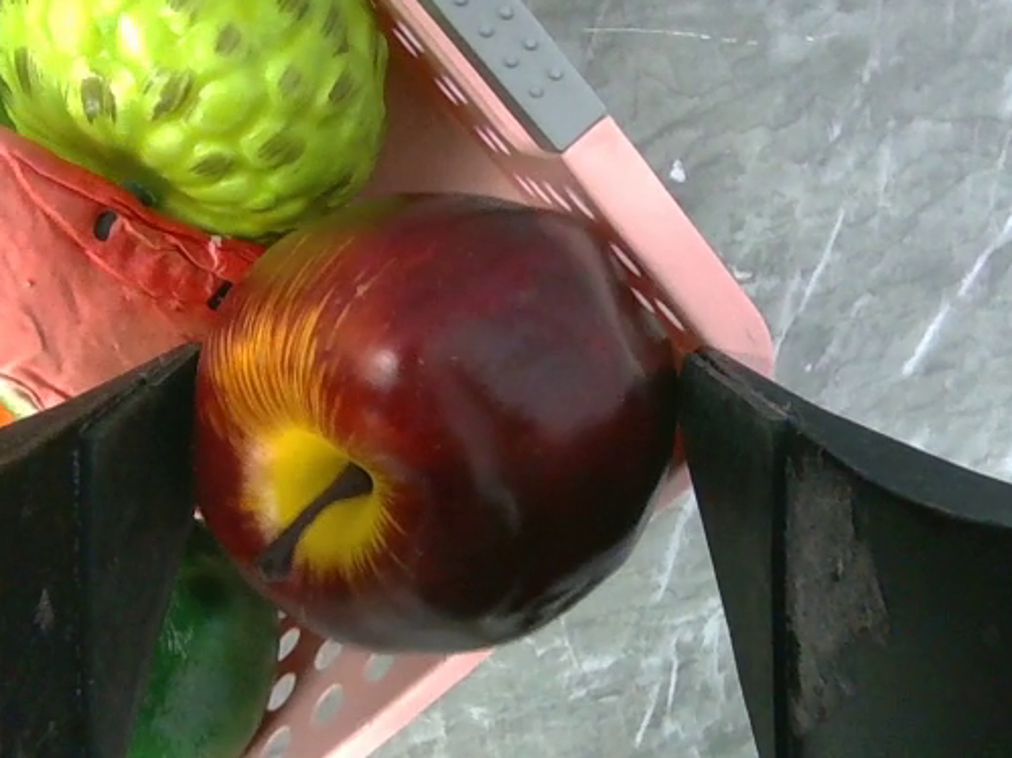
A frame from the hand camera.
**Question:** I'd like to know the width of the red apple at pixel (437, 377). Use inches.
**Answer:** About 2.9 inches, judging by the image.

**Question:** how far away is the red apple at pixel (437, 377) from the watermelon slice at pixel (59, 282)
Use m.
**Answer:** ~0.062 metres

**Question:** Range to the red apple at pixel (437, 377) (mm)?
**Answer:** Approximately 103 millimetres.

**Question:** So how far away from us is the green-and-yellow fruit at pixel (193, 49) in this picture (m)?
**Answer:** Roughly 0.131 metres.

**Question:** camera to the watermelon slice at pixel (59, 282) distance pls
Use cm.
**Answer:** That's 12.1 centimetres.

